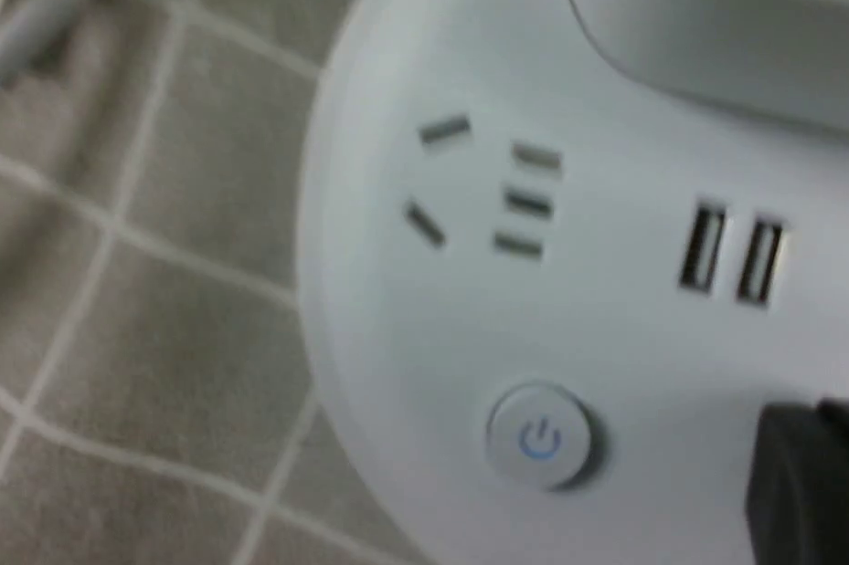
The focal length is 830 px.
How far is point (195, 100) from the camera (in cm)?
14.6
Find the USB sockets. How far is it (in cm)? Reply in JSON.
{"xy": [760, 262], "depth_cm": 12.7}
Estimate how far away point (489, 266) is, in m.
0.13
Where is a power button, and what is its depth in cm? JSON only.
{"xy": [539, 436], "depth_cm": 12.7}
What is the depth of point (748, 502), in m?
0.12
